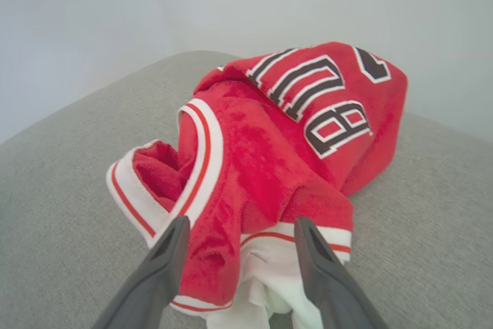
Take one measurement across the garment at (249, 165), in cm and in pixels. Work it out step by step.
Physical size: about 17.6 cm
Endpoints: (195, 315), (292, 49)
Size in the image = sqrt((292 - 195)^2 + (315 - 49)^2) = 283 px
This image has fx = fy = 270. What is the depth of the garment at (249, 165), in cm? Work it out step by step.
Depth = focal length * physical size / size in the image = 270 * 17.6 / 283 = 16.8 cm
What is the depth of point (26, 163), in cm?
33.4
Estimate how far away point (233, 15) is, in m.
0.640
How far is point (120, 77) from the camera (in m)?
0.897
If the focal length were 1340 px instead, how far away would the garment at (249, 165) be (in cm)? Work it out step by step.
Depth = focal length * physical size / size in the image = 1340 * 17.6 / 283 = 83.3 cm
